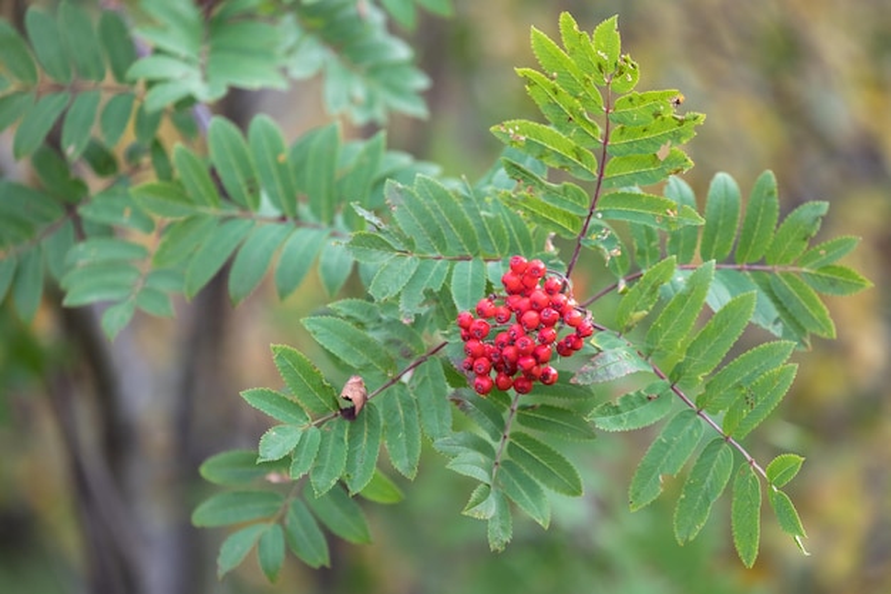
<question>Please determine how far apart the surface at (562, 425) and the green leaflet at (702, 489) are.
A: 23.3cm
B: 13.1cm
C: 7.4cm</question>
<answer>C</answer>
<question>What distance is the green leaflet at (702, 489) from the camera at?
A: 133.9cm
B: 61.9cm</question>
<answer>B</answer>
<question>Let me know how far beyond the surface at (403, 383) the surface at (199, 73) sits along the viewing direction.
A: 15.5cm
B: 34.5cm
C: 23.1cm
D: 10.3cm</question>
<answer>A</answer>
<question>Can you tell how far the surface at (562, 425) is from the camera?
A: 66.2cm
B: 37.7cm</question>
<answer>A</answer>
